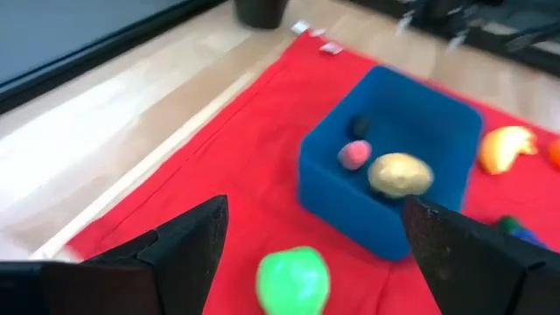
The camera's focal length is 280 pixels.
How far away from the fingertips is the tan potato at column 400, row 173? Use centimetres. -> 18.4
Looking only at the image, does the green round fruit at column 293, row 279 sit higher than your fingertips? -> no
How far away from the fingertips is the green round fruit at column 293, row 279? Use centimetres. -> 9.0
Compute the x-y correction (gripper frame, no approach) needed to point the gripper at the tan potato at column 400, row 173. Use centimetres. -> right by 9.9, down by 4.6
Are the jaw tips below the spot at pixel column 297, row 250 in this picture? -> no
